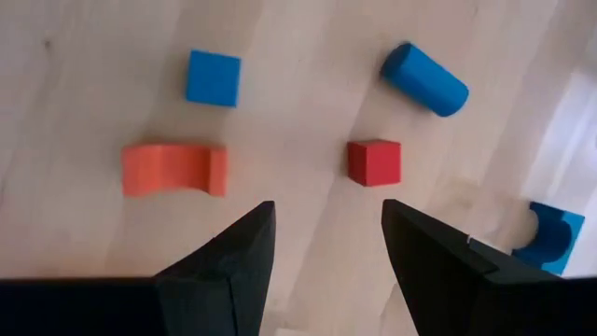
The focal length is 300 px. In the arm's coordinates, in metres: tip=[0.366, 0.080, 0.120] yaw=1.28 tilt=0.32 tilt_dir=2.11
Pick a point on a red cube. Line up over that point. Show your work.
Red cube: at (373, 161)
Spot straight below the gripper: (276, 172)
Error right in the image ≈ 0.066 m
Error up in the image ≈ 0.010 m
Image right, in the arm's axes = (cos(yaw), sin(yaw)) = (cos(1.28), sin(1.28)) = (0.287, 0.958)
Image up, in the arm's axes = (-sin(yaw), cos(yaw)) = (-0.958, 0.287)
Move = error right × image right + error up × image up = 0.066 × (0.287, 0.958) + 0.010 × (-0.958, 0.287) = (0.009, 0.066) m
New position = tip + move = (0.366, 0.080) + (0.009, 0.066) = (0.375, 0.146) m
Distance to move = √(0.009² + 0.066²) = 0.067 m
Lined up before moving (within 0.02 m)? 0.067 ≥ 0.02, so no
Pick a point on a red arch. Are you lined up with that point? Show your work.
Red arch: at (173, 168)
Spot straight below the gripper: (276, 172)
Error right in the image ≈ -0.071 m
Error up in the image ≈ 0.008 m
Image right, in the arm's axes = (cos(yaw), sin(yaw)) = (cos(1.28), sin(1.28)) = (0.287, 0.958)
Image up, in the arm's axes = (-sin(yaw), cos(yaw)) = (-0.958, 0.287)
Move = error right × image right + error up × image up = -0.071 × (0.287, 0.958) + 0.008 × (-0.958, 0.287) = (-0.028, -0.066) m
New position = tip + move = (0.366, 0.080) + (-0.028, -0.066) = (0.338, 0.014) m
Distance to move = √((-0.028)² + (-0.066)²) = 0.072 m
Lined up (within 0.02 m)? 0.072 ≥ 0.02, so no
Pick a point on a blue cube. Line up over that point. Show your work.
Blue cube: at (213, 77)
Spot straight below the gripper: (276, 172)
Error right in the image ≈ -0.043 m
Error up in the image ≈ 0.064 m
Image right, in the arm's axes = (cos(yaw), sin(yaw)) = (cos(1.28), sin(1.28)) = (0.287, 0.958)
Image up, in the arm's axes = (-sin(yaw), cos(yaw)) = (-0.958, 0.287)
Move = error right × image right + error up × image up = -0.043 × (0.287, 0.958) + 0.064 × (-0.958, 0.287) = (-0.074, -0.023) m
New position = tip + move = (0.366, 0.080) + (-0.074, -0.023) = (0.292, 0.057) m
Distance to move = √((-0.074)² + (-0.023)²) = 0.077 m
Lined up before moving (within 0.02 m)? 0.077 ≥ 0.02, so no
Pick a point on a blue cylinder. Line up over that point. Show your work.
Blue cylinder: at (424, 78)
Spot straight below the gripper: (276, 172)
Error right in the image ≈ 0.104 m
Error up in the image ≈ 0.070 m
Image right, in the arm's axes = (cos(yaw), sin(yaw)) = (cos(1.28), sin(1.28)) = (0.287, 0.958)
Image up, in the arm's axes = (-sin(yaw), cos(yaw)) = (-0.958, 0.287)
Move = error right × image right + error up × image up = 0.104 × (0.287, 0.958) + 0.070 × (-0.958, 0.287) = (-0.037, 0.120) m
New position = tip + move = (0.366, 0.080) + (-0.037, 0.120) = (0.329, 0.200) m
Distance to move = √((-0.037)² + 0.120²) = 0.126 m
Lined up before moving (within 0.02 m)? 0.126 ≥ 0.02, so no
